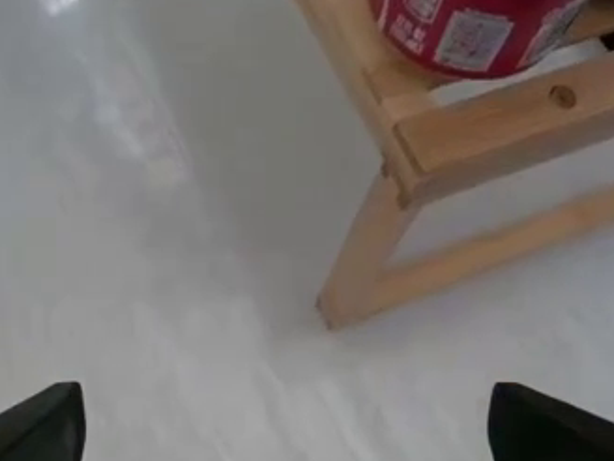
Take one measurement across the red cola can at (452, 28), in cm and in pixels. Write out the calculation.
Physical size ~ 5.5 cm
Edges: (379, 28), (568, 28)
Apparent size = 568 - 379 = 189 px
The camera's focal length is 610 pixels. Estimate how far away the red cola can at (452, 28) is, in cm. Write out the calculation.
Depth = focal length * physical size / apparent size = 610 * 5.5 / 189 = 17.8 cm
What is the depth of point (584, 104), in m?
0.20
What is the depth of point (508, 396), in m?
0.10
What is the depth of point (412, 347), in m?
0.35
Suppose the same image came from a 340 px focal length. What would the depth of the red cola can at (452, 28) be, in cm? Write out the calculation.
Depth = focal length * physical size / apparent size = 340 * 5.5 / 189 = 9.9 cm
